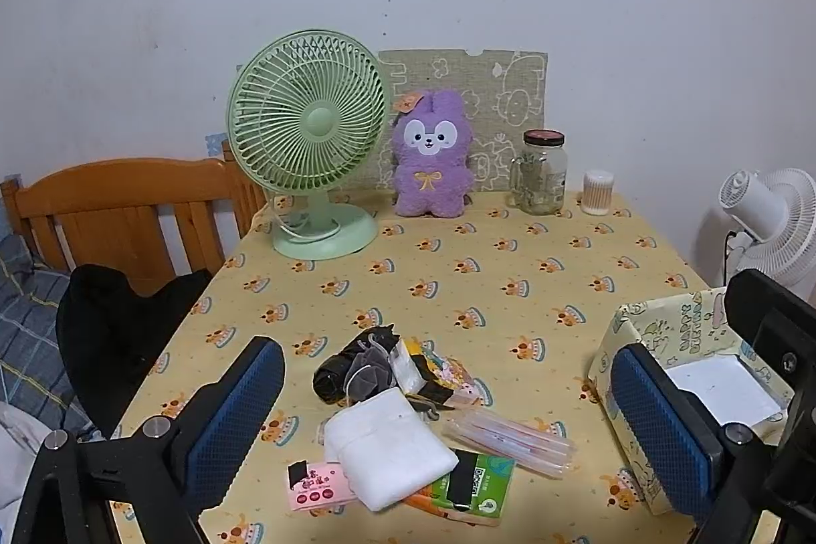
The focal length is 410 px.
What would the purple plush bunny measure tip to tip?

Around 0.221 metres.

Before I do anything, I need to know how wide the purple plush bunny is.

Around 0.123 metres.

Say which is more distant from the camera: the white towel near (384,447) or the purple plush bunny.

The purple plush bunny.

